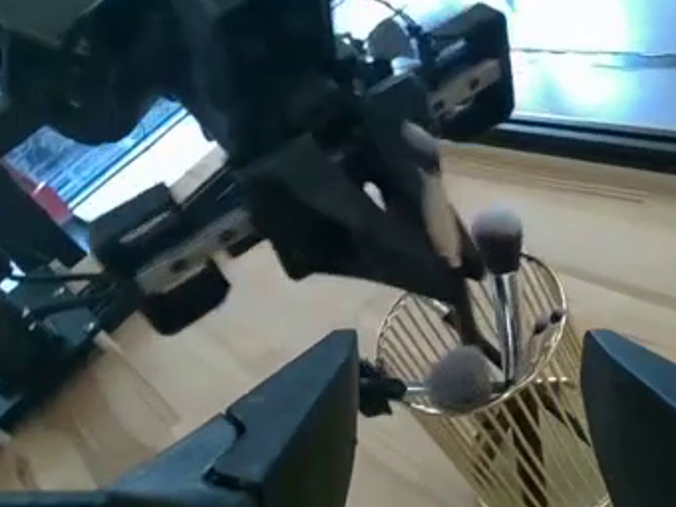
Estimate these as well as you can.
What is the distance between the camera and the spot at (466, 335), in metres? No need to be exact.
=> 0.23 m
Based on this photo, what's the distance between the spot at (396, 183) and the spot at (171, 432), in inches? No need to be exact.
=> 12 in
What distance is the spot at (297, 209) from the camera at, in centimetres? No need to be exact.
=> 23 cm
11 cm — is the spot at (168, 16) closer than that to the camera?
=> no
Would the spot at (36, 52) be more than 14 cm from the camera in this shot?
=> yes
